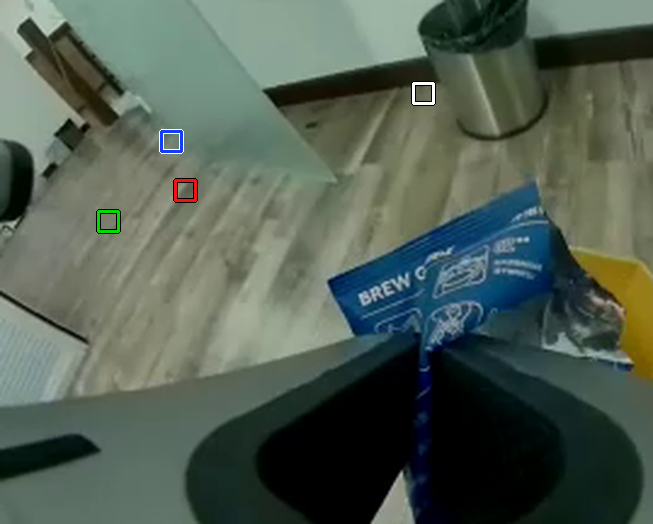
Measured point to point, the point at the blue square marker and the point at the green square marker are 54 cm apart.
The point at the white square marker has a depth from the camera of 99 cm.
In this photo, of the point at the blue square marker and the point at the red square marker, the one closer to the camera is the point at the red square marker.
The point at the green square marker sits 190 cm from the camera.
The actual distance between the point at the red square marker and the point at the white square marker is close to 105 cm.
